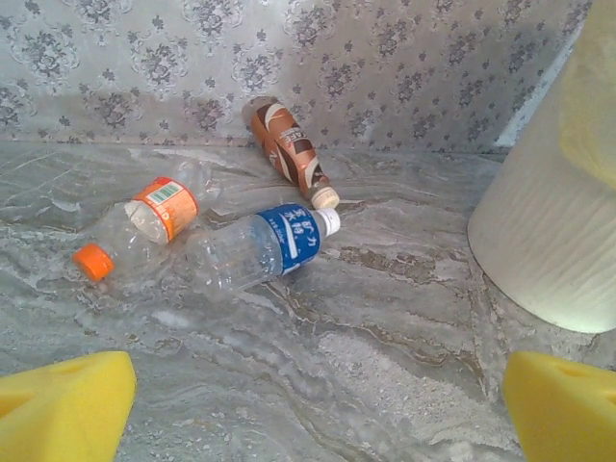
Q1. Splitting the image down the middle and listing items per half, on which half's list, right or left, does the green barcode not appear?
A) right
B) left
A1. A) right

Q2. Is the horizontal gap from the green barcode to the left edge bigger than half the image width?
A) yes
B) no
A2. B) no

